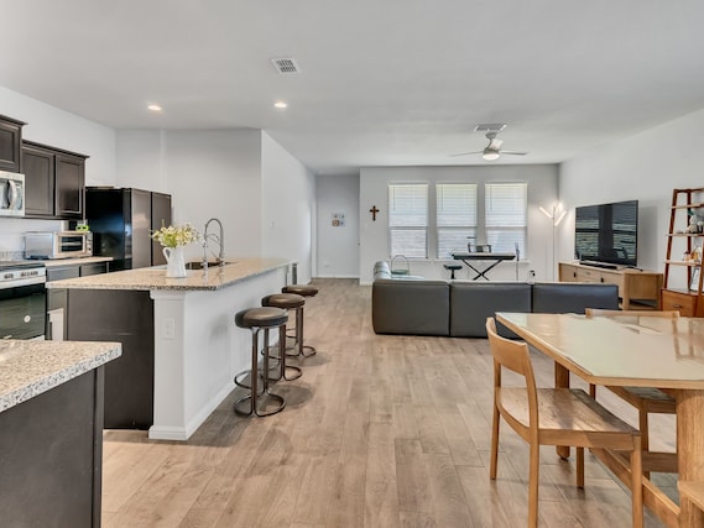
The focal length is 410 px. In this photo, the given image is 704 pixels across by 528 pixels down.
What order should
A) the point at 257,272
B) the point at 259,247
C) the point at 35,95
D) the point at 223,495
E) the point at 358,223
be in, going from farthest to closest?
the point at 358,223 > the point at 259,247 > the point at 35,95 > the point at 257,272 > the point at 223,495

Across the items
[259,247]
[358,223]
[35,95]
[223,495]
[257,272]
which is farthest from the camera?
[358,223]

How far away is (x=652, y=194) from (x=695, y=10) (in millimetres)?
3816

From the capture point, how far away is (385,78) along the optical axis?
157 inches

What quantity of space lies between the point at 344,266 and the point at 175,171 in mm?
5836

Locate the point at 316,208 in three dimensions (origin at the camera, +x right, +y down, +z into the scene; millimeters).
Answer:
(-978, -1508, 11003)

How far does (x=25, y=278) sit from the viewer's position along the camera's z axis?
143 inches

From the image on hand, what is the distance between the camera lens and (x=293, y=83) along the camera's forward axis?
4.10 metres

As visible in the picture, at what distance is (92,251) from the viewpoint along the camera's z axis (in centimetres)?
496

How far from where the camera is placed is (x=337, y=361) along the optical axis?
154 inches

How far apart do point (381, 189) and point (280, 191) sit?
301 cm

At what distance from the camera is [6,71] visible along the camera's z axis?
384 centimetres

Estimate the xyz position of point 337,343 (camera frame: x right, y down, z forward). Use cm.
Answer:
(-17, 89, 459)

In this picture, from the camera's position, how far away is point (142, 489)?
77.4 inches

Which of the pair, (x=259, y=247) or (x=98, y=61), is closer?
(x=98, y=61)

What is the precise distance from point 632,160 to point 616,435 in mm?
6406

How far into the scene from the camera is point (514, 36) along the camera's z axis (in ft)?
10.3

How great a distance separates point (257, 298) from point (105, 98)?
9.82ft

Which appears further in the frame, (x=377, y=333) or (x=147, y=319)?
(x=377, y=333)

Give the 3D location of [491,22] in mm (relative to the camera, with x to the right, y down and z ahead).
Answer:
(1007, -1740, 2948)

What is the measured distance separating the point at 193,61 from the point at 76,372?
11.3 ft

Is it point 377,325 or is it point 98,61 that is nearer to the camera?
point 98,61

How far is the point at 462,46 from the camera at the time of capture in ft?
10.9
